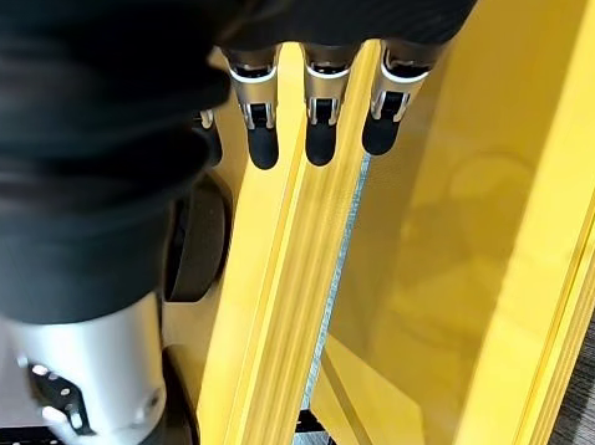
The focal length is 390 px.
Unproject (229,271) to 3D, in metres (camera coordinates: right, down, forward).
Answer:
(-0.063, 0.045, 0.360)

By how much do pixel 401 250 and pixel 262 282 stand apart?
42.6 cm

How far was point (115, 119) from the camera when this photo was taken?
5.3 centimetres

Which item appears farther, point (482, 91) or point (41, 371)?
point (482, 91)

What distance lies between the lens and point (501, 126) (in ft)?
1.77

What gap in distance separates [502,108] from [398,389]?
0.45m

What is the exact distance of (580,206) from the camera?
44.3 centimetres

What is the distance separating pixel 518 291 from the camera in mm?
490

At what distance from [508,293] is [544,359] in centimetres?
8.4

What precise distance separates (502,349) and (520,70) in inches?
14.53

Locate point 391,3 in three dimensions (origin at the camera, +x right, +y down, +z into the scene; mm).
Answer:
(17, -40, 73)

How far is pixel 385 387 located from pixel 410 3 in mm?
672

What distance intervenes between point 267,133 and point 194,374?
13.23 inches

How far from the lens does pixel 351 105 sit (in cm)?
26.7

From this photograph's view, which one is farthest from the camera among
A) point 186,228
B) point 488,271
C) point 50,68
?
point 488,271

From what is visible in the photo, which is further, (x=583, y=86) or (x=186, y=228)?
(x=583, y=86)

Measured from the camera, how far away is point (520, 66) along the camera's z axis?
0.53 meters

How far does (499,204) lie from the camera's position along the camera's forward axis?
525 millimetres

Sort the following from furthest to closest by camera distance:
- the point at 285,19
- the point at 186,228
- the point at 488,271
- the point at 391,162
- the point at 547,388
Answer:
1. the point at 391,162
2. the point at 488,271
3. the point at 547,388
4. the point at 186,228
5. the point at 285,19

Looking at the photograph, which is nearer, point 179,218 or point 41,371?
point 41,371

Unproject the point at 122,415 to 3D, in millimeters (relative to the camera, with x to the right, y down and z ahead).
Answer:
(-39, 44, 88)

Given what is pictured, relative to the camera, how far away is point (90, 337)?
7.3 cm

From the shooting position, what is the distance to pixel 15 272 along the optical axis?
0.06m
